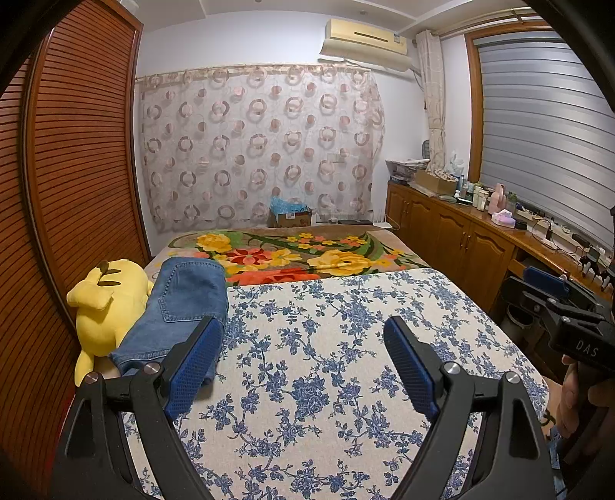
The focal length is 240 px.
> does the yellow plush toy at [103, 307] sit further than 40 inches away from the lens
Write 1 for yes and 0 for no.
0
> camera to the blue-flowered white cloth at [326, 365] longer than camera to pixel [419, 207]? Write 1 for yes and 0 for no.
0
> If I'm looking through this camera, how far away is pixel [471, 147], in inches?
57 inches.
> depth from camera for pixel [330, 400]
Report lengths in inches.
10 inches.
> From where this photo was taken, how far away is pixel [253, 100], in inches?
65 inches.
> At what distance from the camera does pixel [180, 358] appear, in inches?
3 inches.
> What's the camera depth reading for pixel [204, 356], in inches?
3 inches.
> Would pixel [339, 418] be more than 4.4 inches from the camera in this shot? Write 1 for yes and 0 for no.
1
